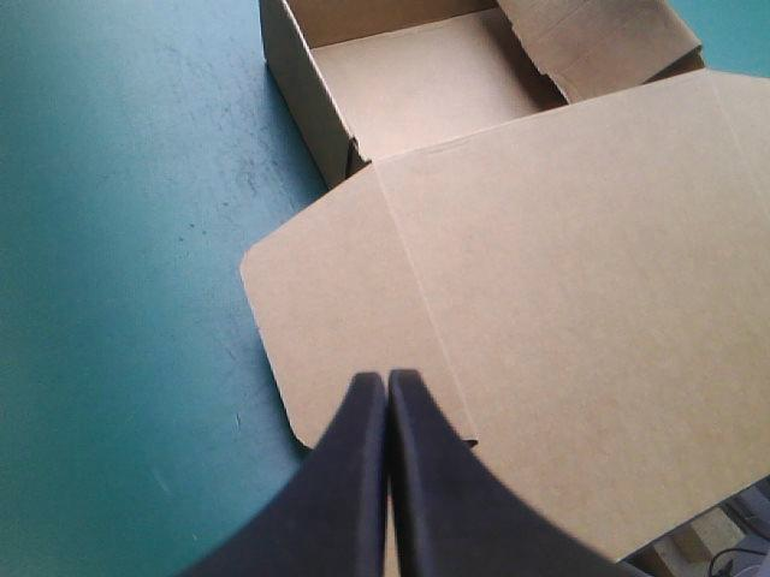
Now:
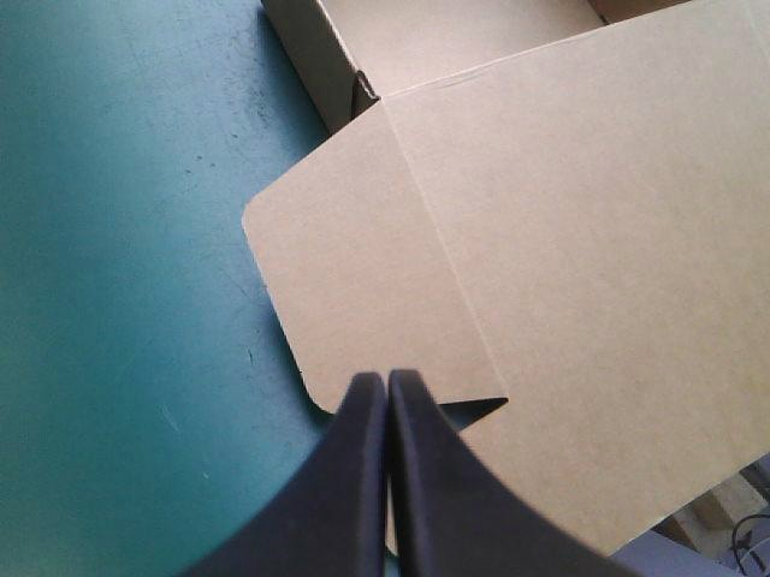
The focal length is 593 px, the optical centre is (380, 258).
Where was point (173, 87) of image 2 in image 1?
[167, 158]
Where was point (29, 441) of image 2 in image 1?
[25, 508]
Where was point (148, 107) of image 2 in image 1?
[143, 178]
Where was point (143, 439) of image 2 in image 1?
[135, 504]
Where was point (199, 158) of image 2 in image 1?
[191, 226]
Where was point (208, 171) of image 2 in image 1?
[199, 238]
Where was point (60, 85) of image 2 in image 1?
[59, 159]
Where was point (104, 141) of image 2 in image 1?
[100, 211]
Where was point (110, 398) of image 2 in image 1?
[103, 464]
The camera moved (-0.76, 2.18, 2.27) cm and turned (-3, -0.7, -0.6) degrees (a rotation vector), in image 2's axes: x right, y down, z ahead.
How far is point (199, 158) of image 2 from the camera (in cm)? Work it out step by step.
In image 1: (191, 226)
Lens distortion: small
Corrected for the turn = (191, 226) rotated by (3, 0.7, 0.6) degrees = (199, 193)
Parallax in y = 193 - 158 = 35 px
Pixels from centre = 193 - 258 = -65 px
Depth = (focal length * move down - pixels from centre * move ahead) / parallax = (593 * 2.18 - (-65) * 2.27) / 35 = (1292.74 - (-147.55)) / 35 = 1440.29 / 35 = 41.2 cm
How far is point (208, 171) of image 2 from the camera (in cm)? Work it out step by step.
In image 1: (199, 238)
Lens distortion: small
Corrected for the turn = (199, 238) rotated by (3, 0.7, 0.6) degrees = (207, 205)
Parallax in y = 205 - 171 = 34 px
Pixels from centre = 205 - 258 = -53 px
Depth = (focal length * move down - pixels from centre * move ahead) / parallax = (593 * 2.18 - (-53) * 2.27) / 34 = (1292.74 - (-120.31)) / 34 = 1413.05 / 34 = 41.6 cm
